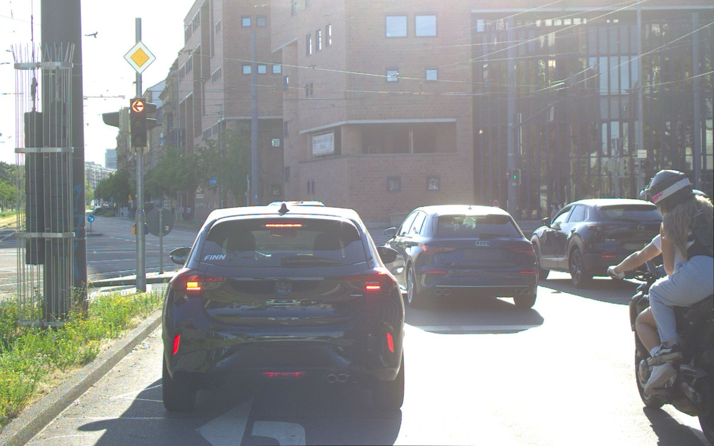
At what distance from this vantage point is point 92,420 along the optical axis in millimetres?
8899

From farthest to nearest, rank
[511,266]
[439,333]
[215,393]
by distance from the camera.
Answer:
1. [511,266]
2. [439,333]
3. [215,393]

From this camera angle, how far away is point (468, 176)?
77846 mm

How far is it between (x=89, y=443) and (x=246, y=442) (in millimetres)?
976

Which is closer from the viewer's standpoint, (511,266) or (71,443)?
(71,443)

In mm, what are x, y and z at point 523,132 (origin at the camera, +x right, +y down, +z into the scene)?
(9233, -4679, 69810)

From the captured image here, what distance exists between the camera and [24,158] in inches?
531

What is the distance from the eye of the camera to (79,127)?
13645 millimetres

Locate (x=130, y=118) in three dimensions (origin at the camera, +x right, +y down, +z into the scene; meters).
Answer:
(-3.70, -1.65, 21.07)

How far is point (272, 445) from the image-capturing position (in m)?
7.81

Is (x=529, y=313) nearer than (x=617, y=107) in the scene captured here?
Yes

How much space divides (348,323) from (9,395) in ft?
7.86

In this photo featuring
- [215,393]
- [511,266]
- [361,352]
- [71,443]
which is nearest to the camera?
[71,443]

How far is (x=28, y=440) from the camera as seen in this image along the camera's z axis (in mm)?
7572

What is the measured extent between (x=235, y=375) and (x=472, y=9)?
233 feet

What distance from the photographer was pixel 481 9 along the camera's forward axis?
255 feet

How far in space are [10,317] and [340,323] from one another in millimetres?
7432

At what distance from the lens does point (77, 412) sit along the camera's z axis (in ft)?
29.7

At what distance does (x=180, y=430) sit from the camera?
8380mm

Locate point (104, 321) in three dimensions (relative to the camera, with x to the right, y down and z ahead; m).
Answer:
(-2.76, 1.13, 14.03)

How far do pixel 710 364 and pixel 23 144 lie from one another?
8238 mm

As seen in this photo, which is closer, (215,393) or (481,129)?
(215,393)

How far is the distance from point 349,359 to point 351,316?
28cm
